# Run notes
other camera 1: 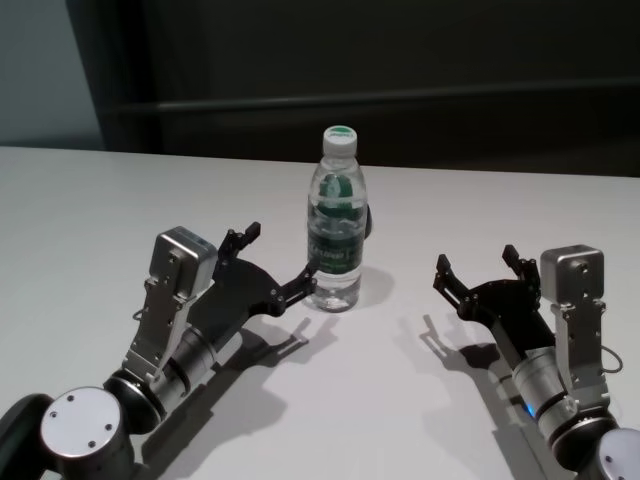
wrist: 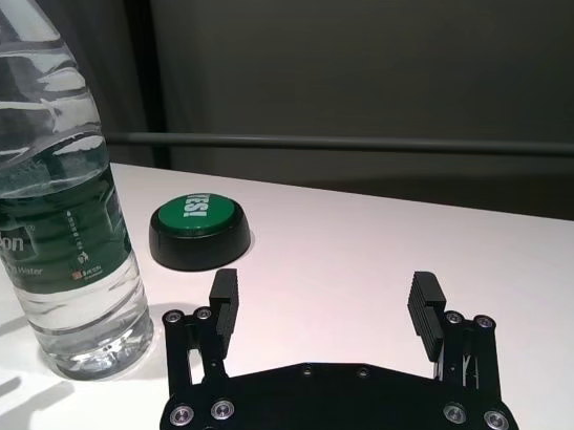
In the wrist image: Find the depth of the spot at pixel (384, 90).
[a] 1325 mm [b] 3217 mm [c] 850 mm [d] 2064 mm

c

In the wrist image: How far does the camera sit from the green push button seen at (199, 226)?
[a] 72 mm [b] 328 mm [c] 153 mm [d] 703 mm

b

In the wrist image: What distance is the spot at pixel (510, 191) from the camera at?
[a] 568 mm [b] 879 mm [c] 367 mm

b

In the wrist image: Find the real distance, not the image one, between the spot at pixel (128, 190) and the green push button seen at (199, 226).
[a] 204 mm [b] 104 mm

a

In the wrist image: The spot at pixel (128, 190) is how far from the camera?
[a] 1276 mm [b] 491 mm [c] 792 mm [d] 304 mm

b

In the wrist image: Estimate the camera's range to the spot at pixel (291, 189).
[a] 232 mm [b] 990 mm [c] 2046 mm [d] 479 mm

d

